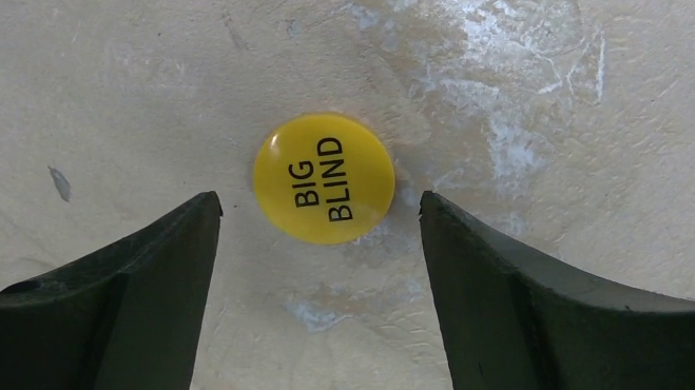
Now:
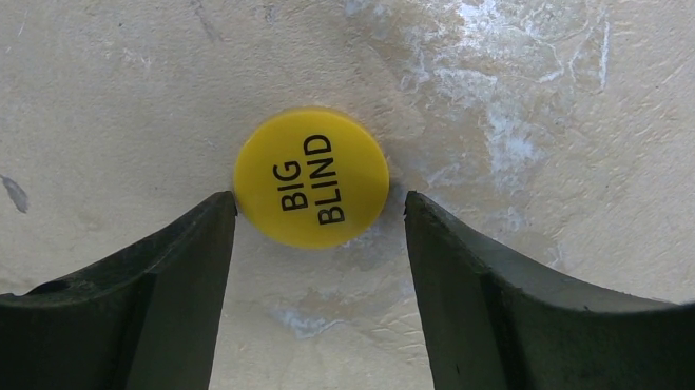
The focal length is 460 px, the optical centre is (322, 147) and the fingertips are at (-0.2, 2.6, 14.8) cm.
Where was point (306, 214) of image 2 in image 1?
[317, 211]
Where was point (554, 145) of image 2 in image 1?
[554, 154]
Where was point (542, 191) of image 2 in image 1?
[543, 197]
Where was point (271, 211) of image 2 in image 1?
[285, 207]
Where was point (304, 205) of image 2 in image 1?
[316, 202]
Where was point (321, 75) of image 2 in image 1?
[335, 83]
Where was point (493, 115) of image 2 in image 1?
[495, 123]
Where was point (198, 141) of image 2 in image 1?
[224, 140]
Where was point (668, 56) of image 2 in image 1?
[662, 71]
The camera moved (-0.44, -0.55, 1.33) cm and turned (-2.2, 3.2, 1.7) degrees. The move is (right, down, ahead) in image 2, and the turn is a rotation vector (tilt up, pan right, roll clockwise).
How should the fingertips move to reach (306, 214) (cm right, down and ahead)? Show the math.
Match in image 1: (317, 211)
Lens distortion: small
Without the rotation = (317, 211) rotated by (2.2, -3.2, -1.7) degrees = (293, 194)
Shift in y = 194 - 214 = -20 px
Pixels from centre = 194 - 147 = 47 px
Depth = (focal length * move down - pixels from centre * move ahead) / shift = (460 * (-0.55) - 47 * 1.33) / (-20) = (-253 - 62.51) / (-20) = -315.51 / (-20) = 15.8 cm
Right of the camera = (x - centre x) * depth / focal length = (306 - 322) * 15.8 / 460 = -0.5 cm
Down from the camera = (y - centre y) * depth / focal length = (214 - 147) * 15.8 / 460 = 2.3 cm
Offset = (right, down, depth) - fingertips = (-0.5, 2.3, 15.8) - (-0.2, 2.6, 14.8) = (-0.3, -0.3, 1.0) cm
Between the fingers? maybe
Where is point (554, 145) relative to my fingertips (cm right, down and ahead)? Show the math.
Match in image 1: (554, 154)
Lens distortion: small
Without the rotation = (554, 154) rotated by (2.2, -3.2, -1.7) degrees = (523, 130)
Shift in x = 523 - 554 = -31 px
Pixels from centre = 523 - 322 = 201 px
Depth = (focal length * move right - pixels from centre * move ahead) / shift = (460 * (-0.44) - 201 * 1.33) / (-31) = (-202.4 - 267.33) / (-31) = -469.73 / (-31) = 15.2 cm
Right of the camera = (x - centre x) * depth / focal length = (554 - 322) * 15.2 / 460 = 7.7 cm
Down from the camera = (y - centre y) * depth / focal length = (145 - 147) * 15.2 / 460 = -0.1 cm
Offset = (right, down, depth) - fingertips = (7.7, -0.1, 15.2) - (-0.2, 2.6, 14.8) = (7.9, -2.7, 0.4) cm
Between the fingers? no
